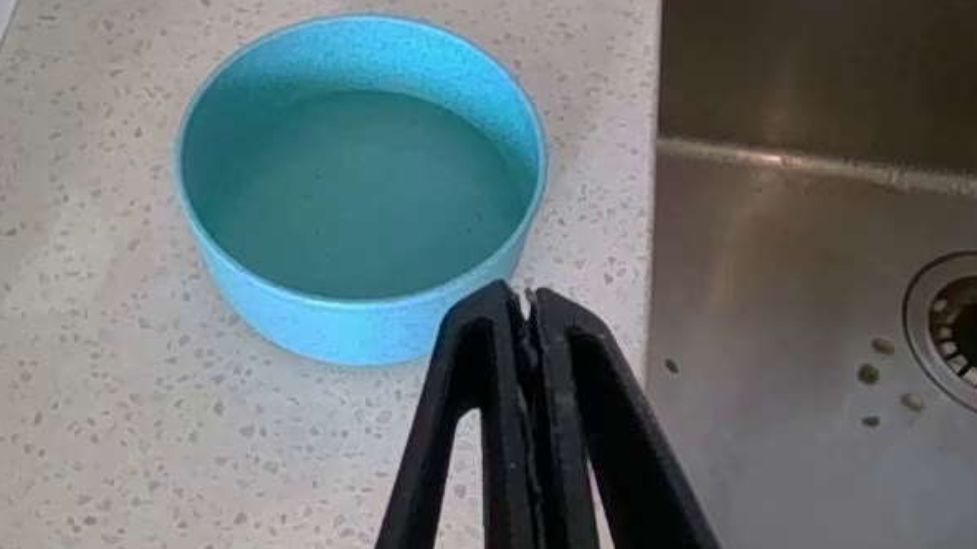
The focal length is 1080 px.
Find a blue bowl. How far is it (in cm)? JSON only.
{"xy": [362, 171], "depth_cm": 36.9}
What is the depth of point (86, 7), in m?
0.42
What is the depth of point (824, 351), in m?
0.54
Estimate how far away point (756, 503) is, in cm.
49.4
